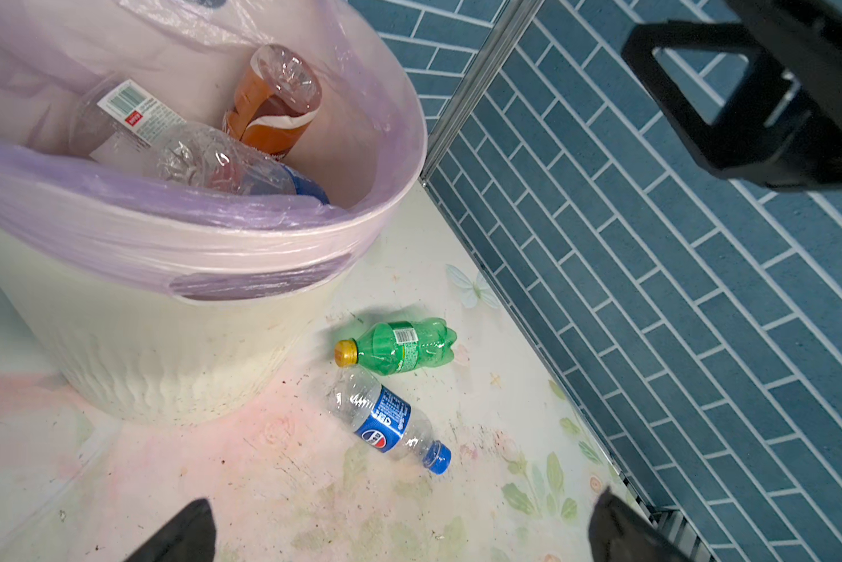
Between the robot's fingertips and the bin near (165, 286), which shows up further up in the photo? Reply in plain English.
In the photo, the bin near (165, 286) appears further up.

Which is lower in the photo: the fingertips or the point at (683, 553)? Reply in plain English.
The point at (683, 553) is lower in the photo.

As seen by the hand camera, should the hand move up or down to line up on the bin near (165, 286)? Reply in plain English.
In this camera frame, the fingers aim at the bin once they move up.

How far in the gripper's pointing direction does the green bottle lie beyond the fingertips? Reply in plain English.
The gripper's remaining advance to be level with the green bottle is 326 mm.

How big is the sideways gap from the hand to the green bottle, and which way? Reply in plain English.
The lateral shift required before the jaws line up with the green bottle is 6 mm to the right.

